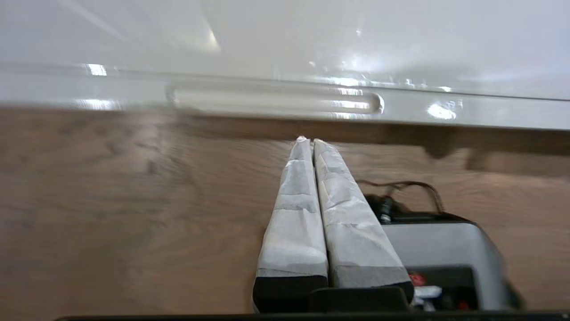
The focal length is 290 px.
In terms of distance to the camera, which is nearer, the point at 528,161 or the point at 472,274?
the point at 472,274

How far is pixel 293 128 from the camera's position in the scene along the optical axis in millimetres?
775

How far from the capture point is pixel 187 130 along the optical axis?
750 mm

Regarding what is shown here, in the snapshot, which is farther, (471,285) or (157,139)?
(157,139)

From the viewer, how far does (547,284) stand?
0.94 m

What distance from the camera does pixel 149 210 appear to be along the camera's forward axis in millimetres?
767

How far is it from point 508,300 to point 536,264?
1.377ft

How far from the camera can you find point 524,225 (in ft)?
2.95

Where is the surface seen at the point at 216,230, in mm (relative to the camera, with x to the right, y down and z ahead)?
(-187, 179, 789)

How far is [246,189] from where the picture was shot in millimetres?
783

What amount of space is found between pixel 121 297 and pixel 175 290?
0.472 feet

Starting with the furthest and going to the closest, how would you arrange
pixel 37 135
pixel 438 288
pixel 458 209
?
pixel 458 209
pixel 37 135
pixel 438 288

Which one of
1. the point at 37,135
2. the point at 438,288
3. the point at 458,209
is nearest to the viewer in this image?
the point at 438,288

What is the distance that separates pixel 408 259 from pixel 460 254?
11.6 centimetres

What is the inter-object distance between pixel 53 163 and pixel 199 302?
52.8cm

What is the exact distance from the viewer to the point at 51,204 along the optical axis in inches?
29.12

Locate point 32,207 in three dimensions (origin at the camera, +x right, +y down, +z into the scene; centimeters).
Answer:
(-64.8, 11.0, 73.6)

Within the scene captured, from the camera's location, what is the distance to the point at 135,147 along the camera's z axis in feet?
2.44

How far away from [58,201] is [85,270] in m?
0.20

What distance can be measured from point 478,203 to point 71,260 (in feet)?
3.82

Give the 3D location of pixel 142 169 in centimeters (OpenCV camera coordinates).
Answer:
(-37.3, 1.2, 75.2)

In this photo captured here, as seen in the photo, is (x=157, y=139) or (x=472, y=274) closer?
(x=472, y=274)

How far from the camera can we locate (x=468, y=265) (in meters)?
0.61
